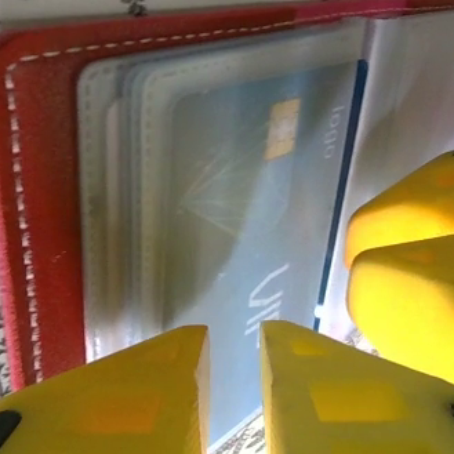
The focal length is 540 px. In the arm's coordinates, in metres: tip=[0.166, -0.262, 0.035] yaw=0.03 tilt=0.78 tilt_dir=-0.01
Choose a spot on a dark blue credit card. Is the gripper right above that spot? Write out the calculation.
Dark blue credit card: pixel (249, 193)
Where the gripper would land: (185, 310)
Error right in the image ~ 0.017 m
Error up in the image ~ 0.019 m
Image right, in the arm's axes = (cos(yaw), sin(yaw)) = (cos(0.03), sin(0.03)) = (1.000, 0.030)
Image up, in the arm's axes = (-sin(yaw), cos(yaw)) = (-0.030, 1.000)
Move = error right * image right + error up * image up = 0.017 * (1.000, 0.030) + 0.019 * (-0.030, 1.000) = (0.016, 0.020) m
New position = tip + move = (0.166, -0.262) + (0.016, 0.020) = (0.182, -0.242) m
Distance to move = sqrt(0.016**2 + 0.020**2) = 0.026 m
Lined up (within 0.02 m)? 0.026 >= 0.02, so no
